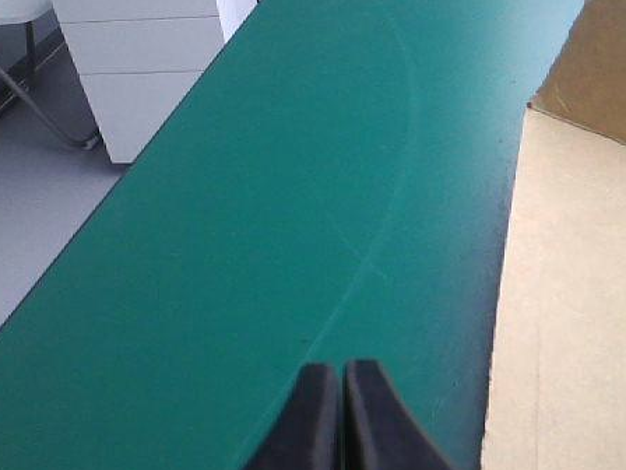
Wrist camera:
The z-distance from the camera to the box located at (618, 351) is 32.7 cm.
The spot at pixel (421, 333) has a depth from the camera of 35.6 cm.
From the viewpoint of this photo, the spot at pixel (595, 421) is 30.1 cm away.
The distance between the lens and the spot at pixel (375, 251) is 40.9 cm.
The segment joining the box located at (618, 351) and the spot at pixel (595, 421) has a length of 4.3 cm.
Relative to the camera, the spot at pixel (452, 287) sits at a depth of 37.8 cm.
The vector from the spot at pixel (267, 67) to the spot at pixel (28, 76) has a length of 225.1 cm.
